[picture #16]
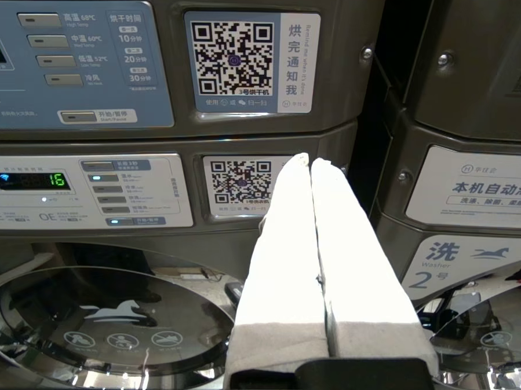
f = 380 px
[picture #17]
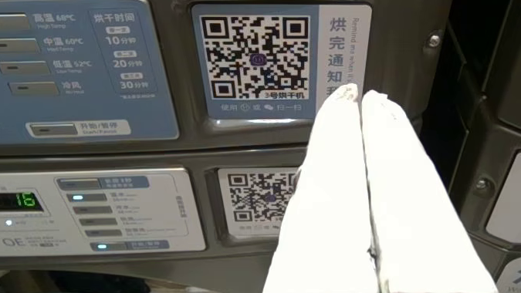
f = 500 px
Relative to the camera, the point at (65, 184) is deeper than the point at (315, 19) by 10.0 centimetres.
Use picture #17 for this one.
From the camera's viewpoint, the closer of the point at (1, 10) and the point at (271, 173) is the point at (1, 10).
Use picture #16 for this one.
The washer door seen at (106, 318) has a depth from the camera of 62.4 centimetres.
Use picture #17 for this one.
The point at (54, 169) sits 36.9 centimetres from the camera.
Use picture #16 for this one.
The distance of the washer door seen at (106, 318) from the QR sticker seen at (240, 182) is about 38.9 centimetres.
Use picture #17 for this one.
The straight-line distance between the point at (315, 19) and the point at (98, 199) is 21.7 centimetres.
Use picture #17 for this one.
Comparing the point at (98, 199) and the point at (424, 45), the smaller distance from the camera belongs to the point at (424, 45).
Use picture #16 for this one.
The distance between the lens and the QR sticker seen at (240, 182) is 39.4 centimetres.
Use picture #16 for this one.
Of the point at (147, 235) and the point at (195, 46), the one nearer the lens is the point at (195, 46).
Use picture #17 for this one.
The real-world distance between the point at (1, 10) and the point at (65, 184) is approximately 14.3 centimetres.
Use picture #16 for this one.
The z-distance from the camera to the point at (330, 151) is 37.7 centimetres.
